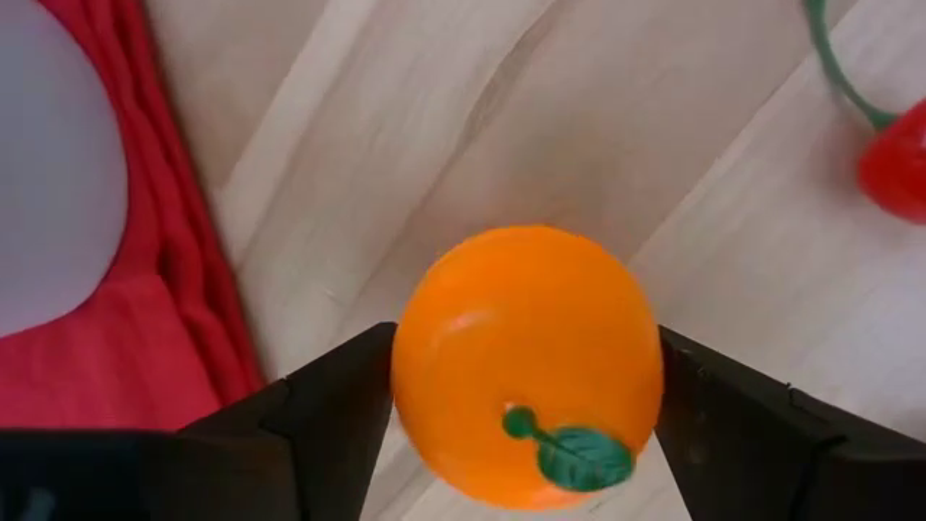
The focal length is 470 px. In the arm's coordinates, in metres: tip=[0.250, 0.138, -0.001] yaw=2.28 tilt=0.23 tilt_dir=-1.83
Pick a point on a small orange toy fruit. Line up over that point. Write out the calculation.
Small orange toy fruit: at (528, 361)
Where the gripper would land: (510, 347)
Error right in the image ≈ 0.005 m
Error up in the image ≈ 0.010 m, after correcting for the viewing angle (in raw pixels, the point is below the landing spot)
Image right, in the arm's axes = (cos(yaw), sin(yaw)) = (cos(2.28), sin(2.28)) = (-0.651, 0.759)
Image up, in the arm's axes = (-sin(yaw), cos(yaw)) = (-0.759, -0.651)
Move = error right × image right + error up × image up = 0.005 × (-0.651, 0.759) + 0.010 × (-0.759, -0.651) = (-0.011, -0.003) m
Goal = tip + move = (0.250, 0.138) + (-0.011, -0.003) = (0.239, 0.135) m
Length of the move = √((-0.011)² + (-0.003)²) = 0.011 m
Already lined up (within 0.02 m)? 0.011 < 0.02, so yes
